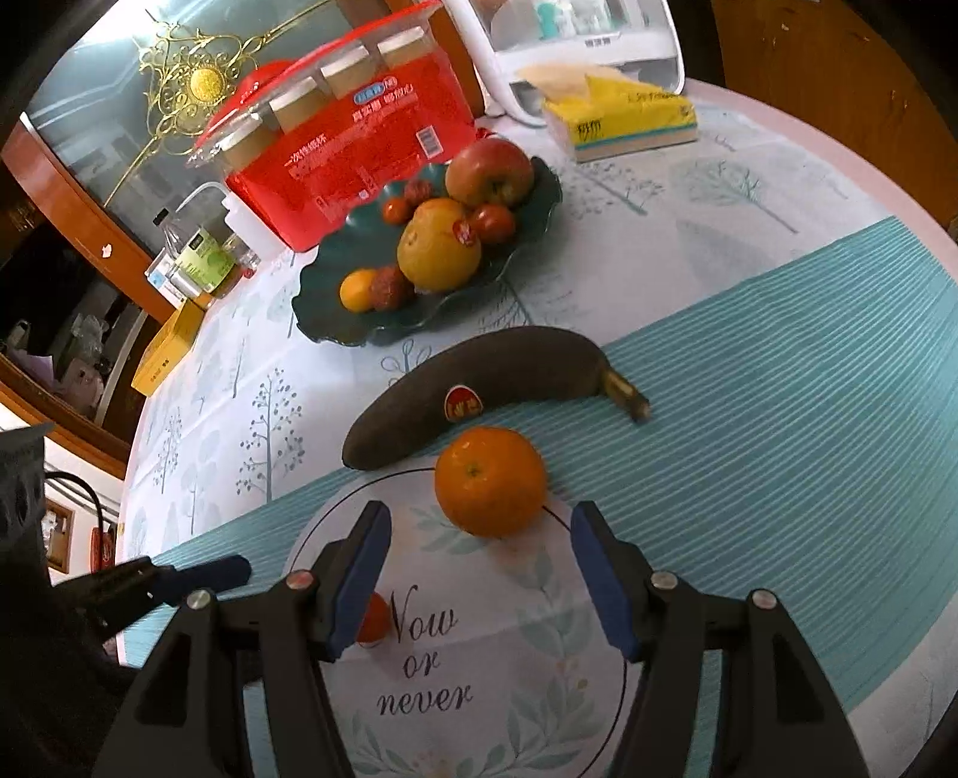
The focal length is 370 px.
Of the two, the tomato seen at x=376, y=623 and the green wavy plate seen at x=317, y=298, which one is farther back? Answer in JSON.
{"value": "green wavy plate"}

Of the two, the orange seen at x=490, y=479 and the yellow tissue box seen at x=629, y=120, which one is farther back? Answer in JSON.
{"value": "yellow tissue box"}

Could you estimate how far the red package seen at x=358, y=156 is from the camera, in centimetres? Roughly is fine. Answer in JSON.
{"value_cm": 32}

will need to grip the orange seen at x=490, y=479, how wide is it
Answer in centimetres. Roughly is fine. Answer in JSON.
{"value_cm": 5}

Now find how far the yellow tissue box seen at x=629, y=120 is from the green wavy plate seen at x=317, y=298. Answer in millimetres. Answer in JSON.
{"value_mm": 323}

